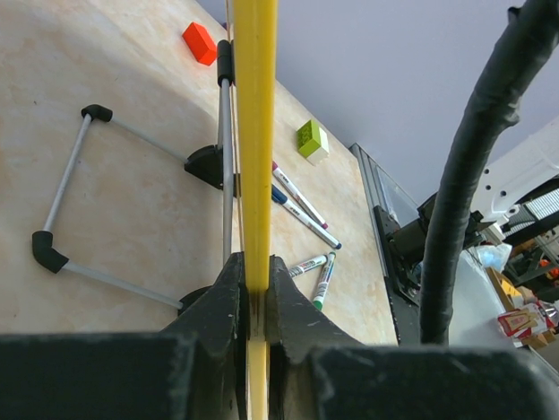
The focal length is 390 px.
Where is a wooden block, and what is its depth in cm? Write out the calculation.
Position in the image: (198, 39)
Opposite edges: (189, 26), (213, 62)
Apparent size = sqrt((213 - 189)^2 + (62 - 26)^2) = 43 px
Actual size: about 5.6 cm
Depth = focal length * actual size / apparent size = 390 * 5.6 / 43 = 50.8 cm
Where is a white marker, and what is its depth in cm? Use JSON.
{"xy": [290, 188], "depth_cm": 49.6}
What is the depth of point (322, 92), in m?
0.795
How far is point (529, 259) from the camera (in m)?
4.611
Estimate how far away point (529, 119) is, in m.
0.791
